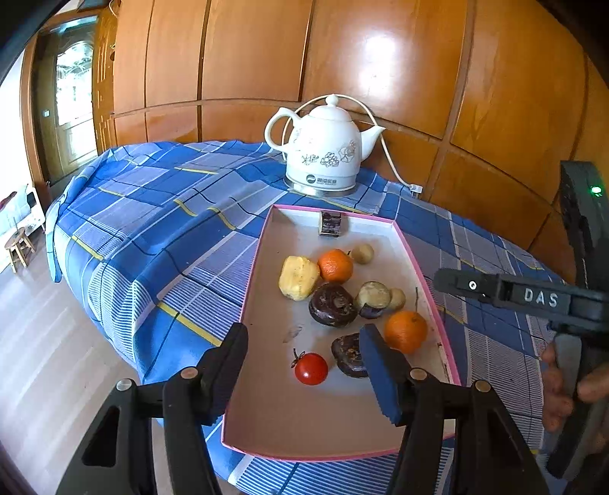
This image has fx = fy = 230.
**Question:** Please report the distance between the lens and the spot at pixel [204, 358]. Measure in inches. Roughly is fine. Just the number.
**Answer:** 3

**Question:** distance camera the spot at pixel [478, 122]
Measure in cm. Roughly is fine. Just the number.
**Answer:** 35

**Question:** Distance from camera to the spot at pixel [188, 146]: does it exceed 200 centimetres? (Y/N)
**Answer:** N

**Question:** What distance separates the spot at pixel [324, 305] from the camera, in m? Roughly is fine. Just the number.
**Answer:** 0.21

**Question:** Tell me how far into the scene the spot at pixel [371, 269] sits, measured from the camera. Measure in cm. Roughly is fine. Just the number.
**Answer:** 29

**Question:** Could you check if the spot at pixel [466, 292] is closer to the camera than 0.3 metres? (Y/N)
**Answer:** Y

